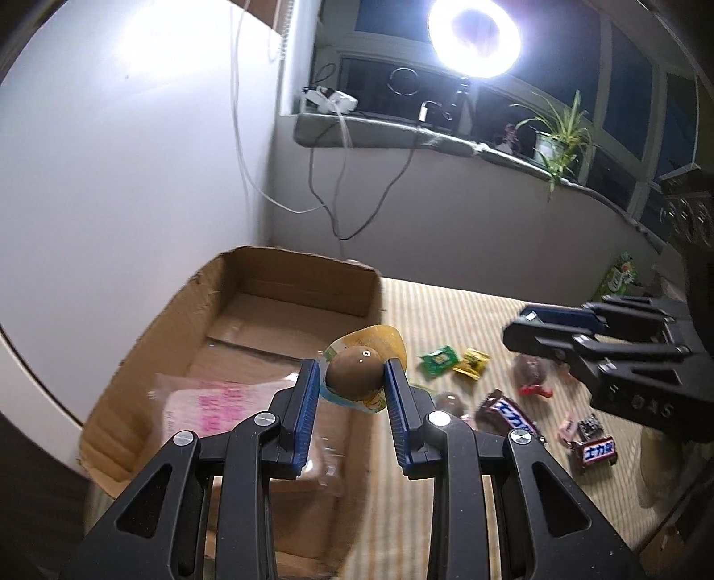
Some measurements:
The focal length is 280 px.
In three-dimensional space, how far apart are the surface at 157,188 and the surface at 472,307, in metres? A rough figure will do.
0.41
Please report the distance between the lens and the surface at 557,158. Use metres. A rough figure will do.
0.47
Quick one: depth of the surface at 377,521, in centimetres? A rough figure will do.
14
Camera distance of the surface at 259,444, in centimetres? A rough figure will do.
7
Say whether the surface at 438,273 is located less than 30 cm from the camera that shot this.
no
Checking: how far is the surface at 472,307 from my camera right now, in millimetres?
346
